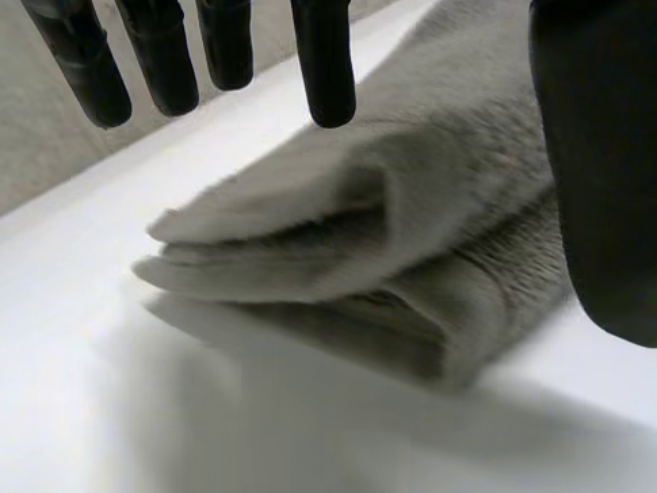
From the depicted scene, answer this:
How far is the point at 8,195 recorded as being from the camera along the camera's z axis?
0.605 metres

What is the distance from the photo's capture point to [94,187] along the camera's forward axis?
0.543m

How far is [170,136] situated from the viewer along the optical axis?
630mm

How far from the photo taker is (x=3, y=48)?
1.897 feet

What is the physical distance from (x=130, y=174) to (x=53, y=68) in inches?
7.76

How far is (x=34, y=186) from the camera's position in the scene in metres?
0.620

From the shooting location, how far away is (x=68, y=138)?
2.082 ft

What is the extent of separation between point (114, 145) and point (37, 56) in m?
0.129

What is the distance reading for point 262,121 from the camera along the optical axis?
1.745 feet

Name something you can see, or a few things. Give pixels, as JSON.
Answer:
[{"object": "towel", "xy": [432, 222]}]

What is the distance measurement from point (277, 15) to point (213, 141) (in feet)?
1.131

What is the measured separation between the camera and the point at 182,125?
0.662 metres

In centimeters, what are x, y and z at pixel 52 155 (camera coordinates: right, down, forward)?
(-32.9, -10.9, 62.6)

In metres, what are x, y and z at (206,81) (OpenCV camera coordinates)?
(-0.168, -0.226, 0.726)
